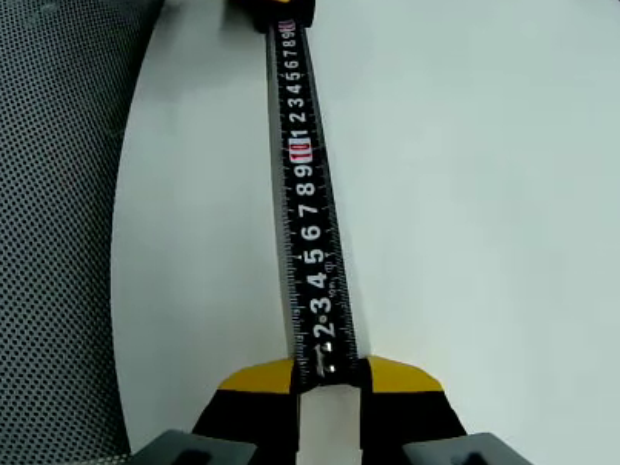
How broad is the tape measure? Report lengths in m. A rough figure will do.
=> 0.02 metres.
